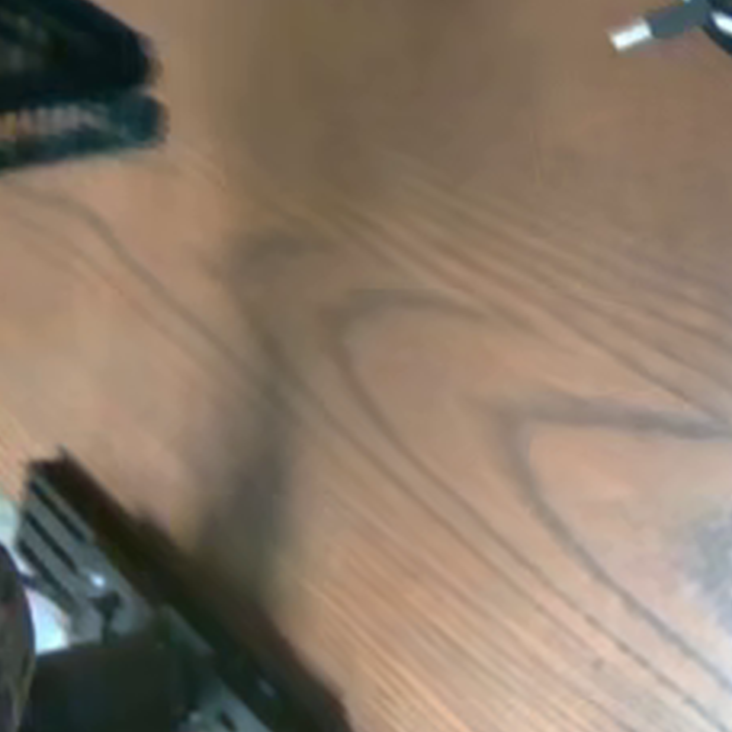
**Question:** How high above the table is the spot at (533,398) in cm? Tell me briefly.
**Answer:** Its height is 0.0 cm.

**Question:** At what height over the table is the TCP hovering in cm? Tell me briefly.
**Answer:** I'd estimate 22.3 cm.

